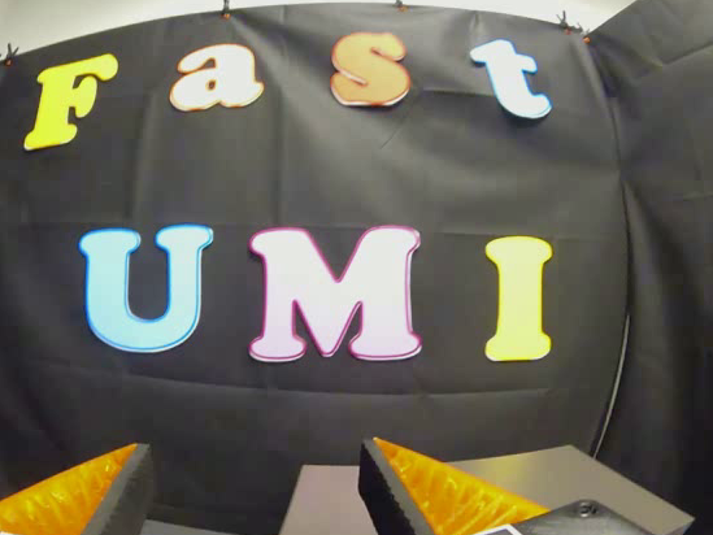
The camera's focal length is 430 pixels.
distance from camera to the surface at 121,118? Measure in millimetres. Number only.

901

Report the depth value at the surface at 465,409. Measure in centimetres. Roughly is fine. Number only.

85

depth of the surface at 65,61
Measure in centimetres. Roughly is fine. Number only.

93

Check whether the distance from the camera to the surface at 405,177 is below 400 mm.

No

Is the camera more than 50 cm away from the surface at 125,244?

Yes

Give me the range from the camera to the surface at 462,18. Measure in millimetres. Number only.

1006

